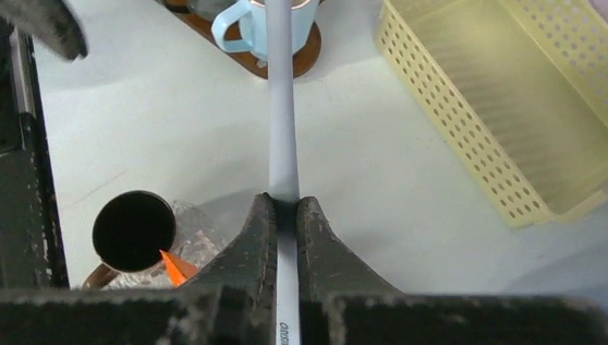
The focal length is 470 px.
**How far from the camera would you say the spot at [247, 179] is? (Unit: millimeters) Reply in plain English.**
The distance between the lens and the spot at [247, 179] is 498 mm.

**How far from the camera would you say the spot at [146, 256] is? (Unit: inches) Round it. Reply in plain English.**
Relative to the camera, the spot at [146, 256] sits at a depth of 16 in.

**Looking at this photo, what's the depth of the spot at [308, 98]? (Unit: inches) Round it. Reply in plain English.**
The spot at [308, 98] has a depth from the camera of 21 in.

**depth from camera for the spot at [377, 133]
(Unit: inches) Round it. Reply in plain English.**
The camera sees the spot at [377, 133] at a depth of 21 in.

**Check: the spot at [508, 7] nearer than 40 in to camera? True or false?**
True

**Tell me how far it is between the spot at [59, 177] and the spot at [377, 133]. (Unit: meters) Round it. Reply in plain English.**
Between the spot at [59, 177] and the spot at [377, 133], the distance is 0.34 m.

